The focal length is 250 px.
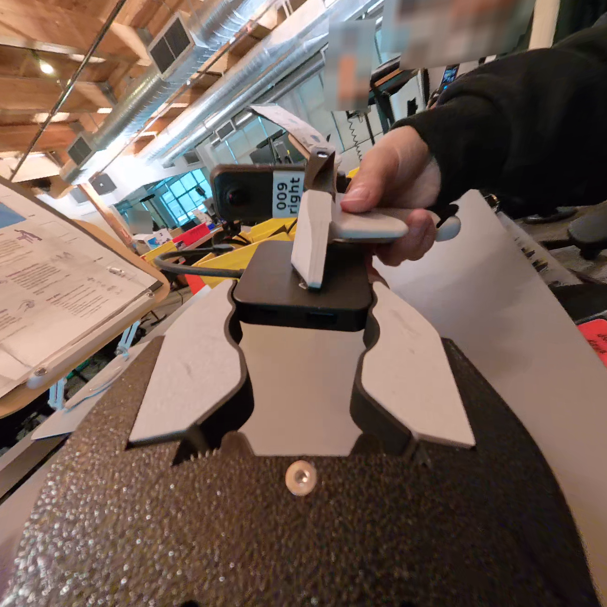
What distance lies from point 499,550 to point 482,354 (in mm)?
188

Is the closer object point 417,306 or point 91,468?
point 91,468

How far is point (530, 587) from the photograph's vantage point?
0.122ft

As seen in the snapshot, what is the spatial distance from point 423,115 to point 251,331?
33.6cm

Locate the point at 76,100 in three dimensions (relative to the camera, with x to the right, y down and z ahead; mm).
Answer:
(-3444, -3070, 3855)

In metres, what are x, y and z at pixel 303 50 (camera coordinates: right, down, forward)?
(0.003, -4.758, 4.781)

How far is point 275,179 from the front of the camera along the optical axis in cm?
21.6

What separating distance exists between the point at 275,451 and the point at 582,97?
1.167ft

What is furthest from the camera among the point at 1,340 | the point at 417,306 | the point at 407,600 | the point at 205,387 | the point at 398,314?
the point at 1,340

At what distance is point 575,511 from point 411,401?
0.401ft

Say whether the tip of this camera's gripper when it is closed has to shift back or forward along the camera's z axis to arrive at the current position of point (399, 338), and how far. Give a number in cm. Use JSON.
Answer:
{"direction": "back", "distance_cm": 5.5}

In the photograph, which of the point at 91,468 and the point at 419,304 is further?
the point at 419,304

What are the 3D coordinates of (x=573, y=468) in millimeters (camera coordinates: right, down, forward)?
(132, 81, 125)

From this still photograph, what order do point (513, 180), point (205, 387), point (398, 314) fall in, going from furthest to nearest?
point (513, 180) > point (398, 314) > point (205, 387)

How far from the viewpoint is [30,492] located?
308 millimetres

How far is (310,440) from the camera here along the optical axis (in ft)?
0.656

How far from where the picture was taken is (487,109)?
0.632 feet

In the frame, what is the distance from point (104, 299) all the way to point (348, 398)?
0.444m

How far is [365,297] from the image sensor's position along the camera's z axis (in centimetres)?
10.8

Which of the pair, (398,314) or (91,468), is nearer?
(91,468)

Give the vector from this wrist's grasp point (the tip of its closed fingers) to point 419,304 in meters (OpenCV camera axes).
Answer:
(0.128, 0.012, 0.136)

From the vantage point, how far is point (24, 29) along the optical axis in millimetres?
2535

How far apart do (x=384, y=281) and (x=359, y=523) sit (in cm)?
16.3

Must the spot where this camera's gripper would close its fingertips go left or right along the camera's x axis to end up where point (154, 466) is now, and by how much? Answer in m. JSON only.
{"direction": "left", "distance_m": 0.031}

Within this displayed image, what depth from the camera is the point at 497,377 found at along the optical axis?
6.96 inches

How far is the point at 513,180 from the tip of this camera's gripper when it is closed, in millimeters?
217

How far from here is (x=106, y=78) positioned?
408.4 cm
